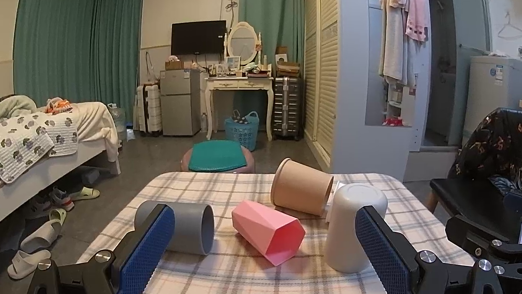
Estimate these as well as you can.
Would a robot that believes the brown paper cup at pixel [301, 193] is further left than the grey cup at pixel [187, 228] in this view be mistaken?

Yes

With pixel x growing to the right, is the x of the grey cup at pixel [187, 228] minus the x of the brown paper cup at pixel [301, 193] negative or positive?

Negative

